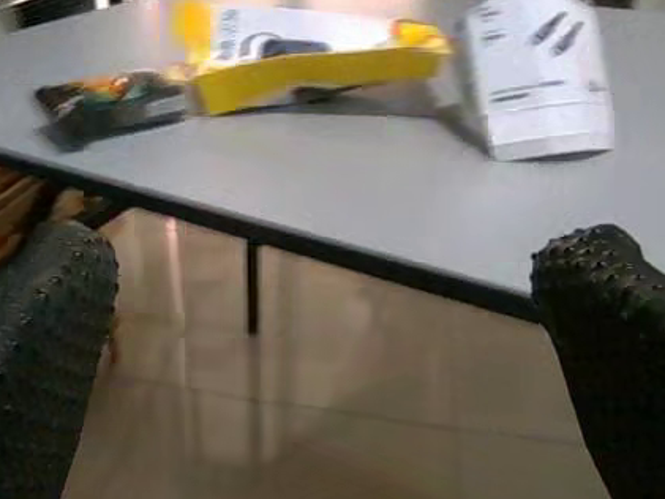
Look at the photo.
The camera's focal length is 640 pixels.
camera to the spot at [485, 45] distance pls 397 millimetres.
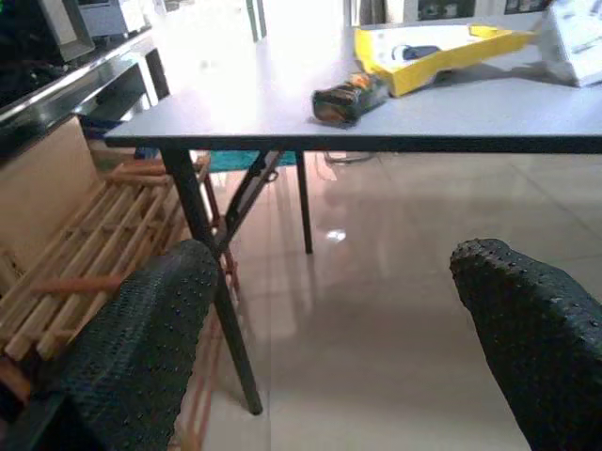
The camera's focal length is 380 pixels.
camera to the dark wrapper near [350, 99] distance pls 386 millimetres.
